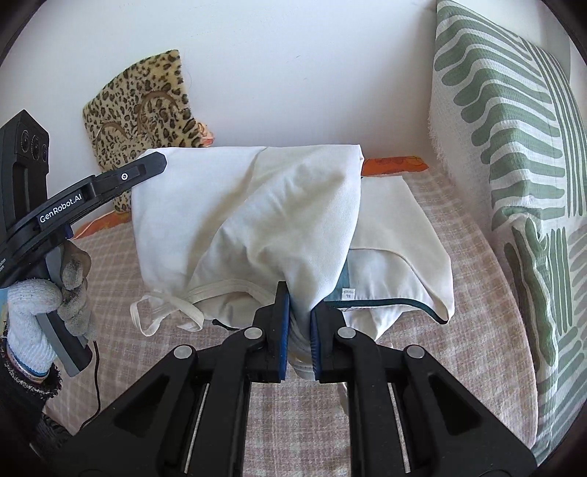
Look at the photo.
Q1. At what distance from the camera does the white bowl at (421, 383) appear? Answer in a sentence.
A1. This image doesn't seem to have a white bowl in it.

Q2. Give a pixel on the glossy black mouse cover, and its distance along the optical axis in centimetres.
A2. This photo doesn't show any glossy black mouse cover.

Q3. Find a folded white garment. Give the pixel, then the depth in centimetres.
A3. (257, 220), 13.6 cm

